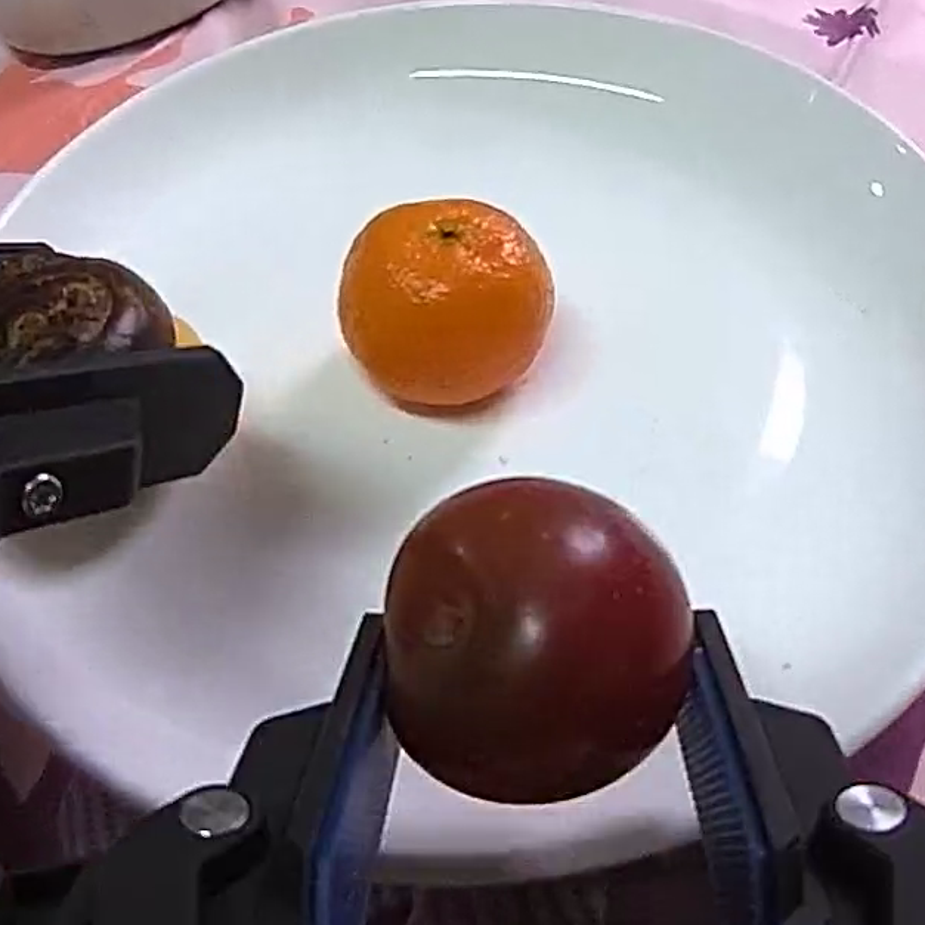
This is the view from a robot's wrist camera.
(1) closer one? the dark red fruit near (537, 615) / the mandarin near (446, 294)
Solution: The dark red fruit.
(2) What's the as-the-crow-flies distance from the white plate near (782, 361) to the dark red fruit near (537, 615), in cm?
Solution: Roughly 13.4 centimetres.
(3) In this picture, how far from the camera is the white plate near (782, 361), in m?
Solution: Roughly 0.210 metres.
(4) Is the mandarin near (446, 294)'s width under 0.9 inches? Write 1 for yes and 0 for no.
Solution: 0
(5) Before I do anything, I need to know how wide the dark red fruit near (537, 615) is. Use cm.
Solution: Roughly 3.5 centimetres.
